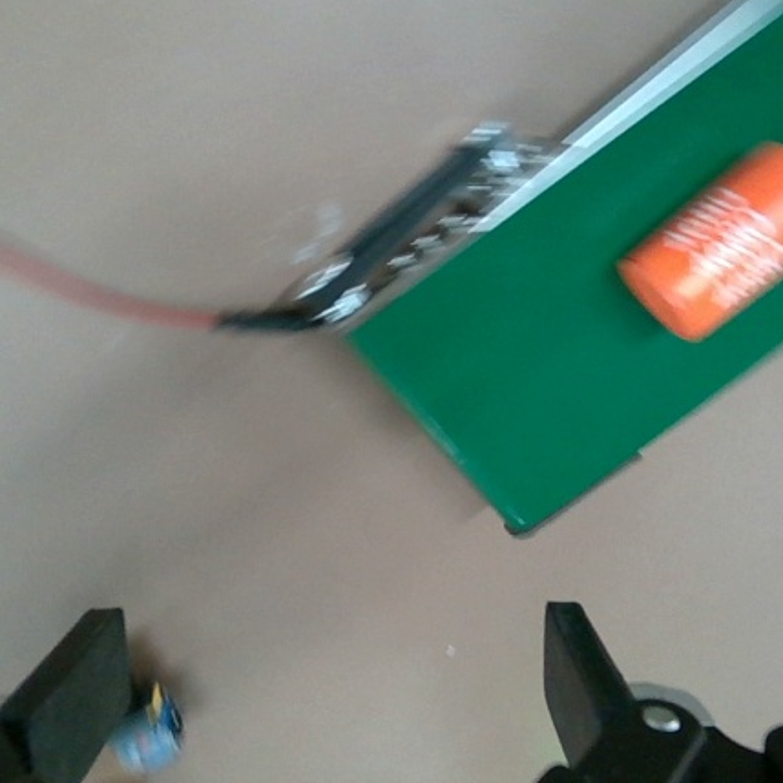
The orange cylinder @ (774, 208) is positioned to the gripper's right.
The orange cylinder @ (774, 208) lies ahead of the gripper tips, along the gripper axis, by 6.4 inches.
